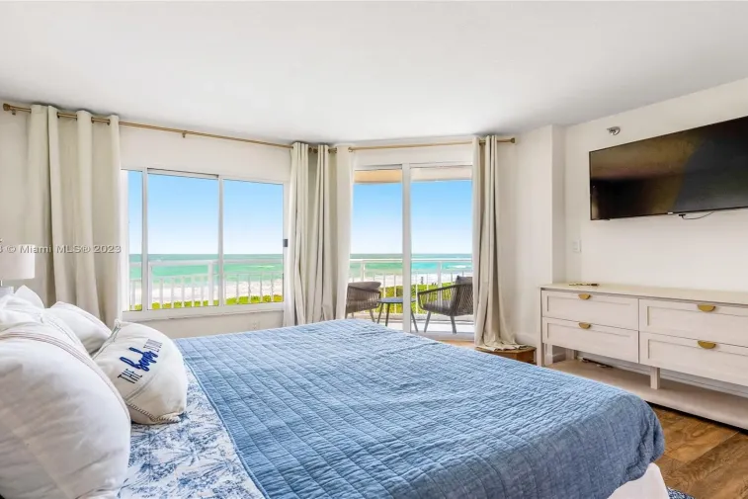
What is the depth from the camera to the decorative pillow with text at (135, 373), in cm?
125.9
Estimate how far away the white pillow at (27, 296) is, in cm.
175.4
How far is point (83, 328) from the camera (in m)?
1.501
